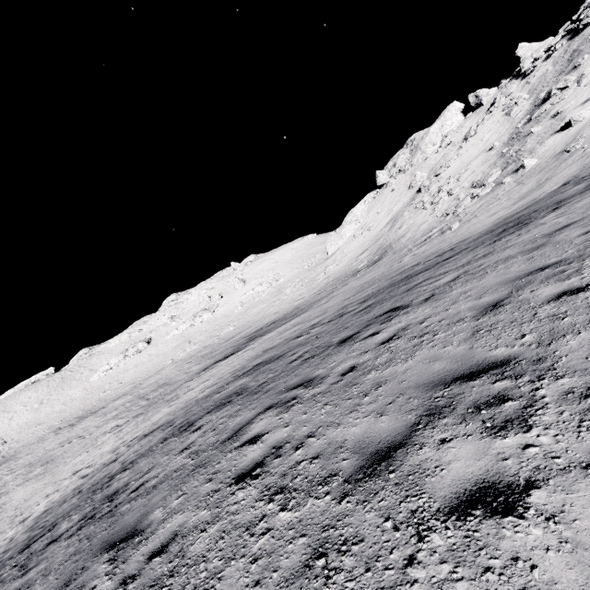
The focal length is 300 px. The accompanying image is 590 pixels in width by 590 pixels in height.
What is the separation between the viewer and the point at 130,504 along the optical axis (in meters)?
6.22

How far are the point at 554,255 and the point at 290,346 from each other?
9.61 meters

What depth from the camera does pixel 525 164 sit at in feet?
77.4

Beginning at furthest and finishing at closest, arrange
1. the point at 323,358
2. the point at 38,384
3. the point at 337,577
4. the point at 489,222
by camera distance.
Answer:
1. the point at 38,384
2. the point at 489,222
3. the point at 323,358
4. the point at 337,577

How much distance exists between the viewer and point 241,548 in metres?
3.06

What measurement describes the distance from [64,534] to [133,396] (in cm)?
3763

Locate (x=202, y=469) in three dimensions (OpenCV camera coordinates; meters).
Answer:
(-1.72, 3.23, 5.46)

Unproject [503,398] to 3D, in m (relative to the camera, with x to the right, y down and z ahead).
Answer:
(2.21, 1.10, 3.12)

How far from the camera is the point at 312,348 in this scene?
10266 mm

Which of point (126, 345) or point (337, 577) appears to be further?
point (126, 345)

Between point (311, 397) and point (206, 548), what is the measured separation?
3037 millimetres

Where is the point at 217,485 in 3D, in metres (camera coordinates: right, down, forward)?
(-1.21, 2.96, 4.58)

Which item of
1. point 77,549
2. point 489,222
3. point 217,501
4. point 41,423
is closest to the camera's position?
point 217,501

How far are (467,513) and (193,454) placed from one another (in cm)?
631

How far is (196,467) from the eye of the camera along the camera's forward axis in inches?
228

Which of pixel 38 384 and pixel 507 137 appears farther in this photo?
pixel 38 384

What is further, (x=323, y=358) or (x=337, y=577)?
(x=323, y=358)

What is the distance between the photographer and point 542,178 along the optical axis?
19969mm

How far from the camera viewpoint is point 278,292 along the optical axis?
57.1m

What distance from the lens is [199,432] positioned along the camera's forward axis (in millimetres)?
8211

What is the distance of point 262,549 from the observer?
2.88 meters

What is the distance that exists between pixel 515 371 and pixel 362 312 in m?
8.48

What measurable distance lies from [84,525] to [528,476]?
915cm
